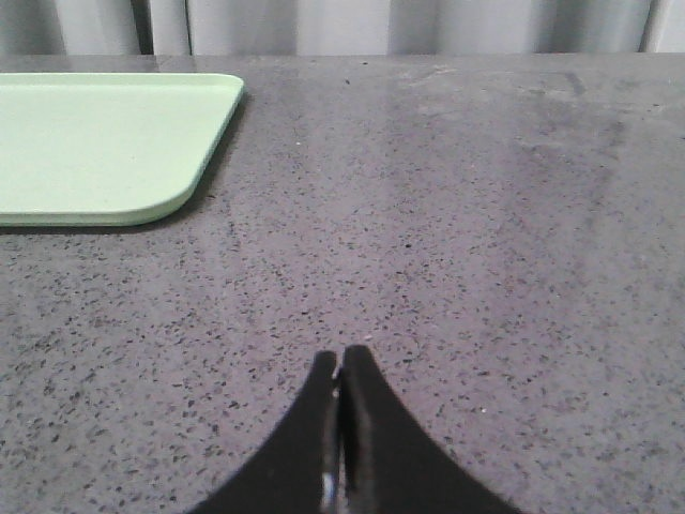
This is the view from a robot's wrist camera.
### Along the approach axis, how far is the tray at pixel (103, 149) ahead of the jaws?
roughly 27.0 centimetres

### I need to point straight at the tray at pixel (103, 149). How much left/right, how much up/down?
left by 16.9 centimetres; up by 0.3 centimetres

